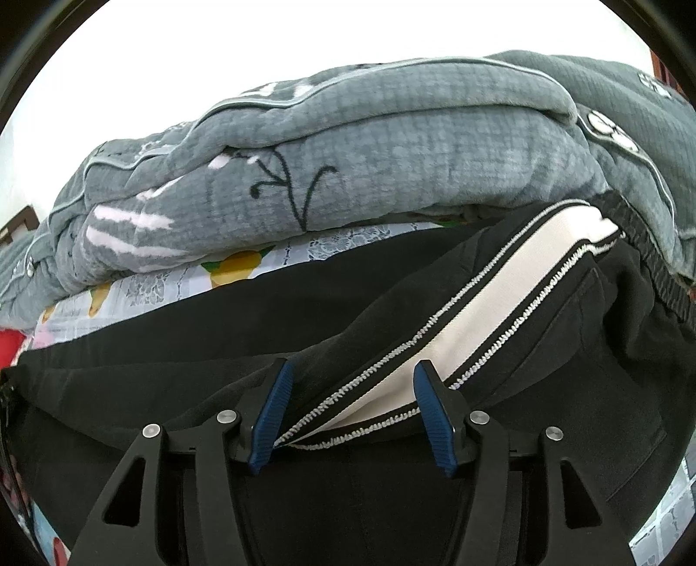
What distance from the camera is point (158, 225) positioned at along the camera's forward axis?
192 millimetres

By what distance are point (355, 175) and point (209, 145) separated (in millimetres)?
135

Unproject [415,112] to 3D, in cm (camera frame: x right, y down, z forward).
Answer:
(4.6, -13.5, 16.0)

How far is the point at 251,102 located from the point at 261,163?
70mm

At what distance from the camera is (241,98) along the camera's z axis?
7.25 inches

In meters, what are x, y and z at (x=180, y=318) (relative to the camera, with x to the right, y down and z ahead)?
(-0.151, 0.019, 0.200)

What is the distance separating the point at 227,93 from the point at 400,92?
1.356ft

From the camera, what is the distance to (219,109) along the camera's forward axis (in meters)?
0.18

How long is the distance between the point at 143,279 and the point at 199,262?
9.0 cm

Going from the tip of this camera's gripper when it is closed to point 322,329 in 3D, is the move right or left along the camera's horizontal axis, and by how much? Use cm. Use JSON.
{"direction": "left", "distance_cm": 2.1}

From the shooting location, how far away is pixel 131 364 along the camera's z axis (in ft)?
0.56

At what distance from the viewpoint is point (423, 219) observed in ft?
0.76

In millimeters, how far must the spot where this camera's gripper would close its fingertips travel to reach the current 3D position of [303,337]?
53

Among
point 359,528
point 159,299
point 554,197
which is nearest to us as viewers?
point 359,528

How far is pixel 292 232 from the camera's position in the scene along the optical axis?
217 millimetres

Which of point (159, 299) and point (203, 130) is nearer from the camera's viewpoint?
point (203, 130)

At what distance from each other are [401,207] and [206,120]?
198 mm

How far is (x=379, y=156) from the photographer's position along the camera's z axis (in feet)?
0.57

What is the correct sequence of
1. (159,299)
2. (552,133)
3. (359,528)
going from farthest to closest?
(159,299)
(552,133)
(359,528)

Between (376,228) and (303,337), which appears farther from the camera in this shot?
(376,228)

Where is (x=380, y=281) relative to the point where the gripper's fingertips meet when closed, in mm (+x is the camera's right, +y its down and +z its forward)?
(18, -47, 56)

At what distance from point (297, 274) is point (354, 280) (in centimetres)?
4.8

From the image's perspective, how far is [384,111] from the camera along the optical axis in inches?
6.27

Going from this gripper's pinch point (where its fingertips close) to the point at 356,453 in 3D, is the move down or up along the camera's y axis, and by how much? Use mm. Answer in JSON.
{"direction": "down", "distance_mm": 40}

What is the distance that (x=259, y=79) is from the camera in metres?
0.35

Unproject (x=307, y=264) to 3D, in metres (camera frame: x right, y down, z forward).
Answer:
(-0.037, -0.026, 0.213)

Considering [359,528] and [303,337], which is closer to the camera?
[359,528]
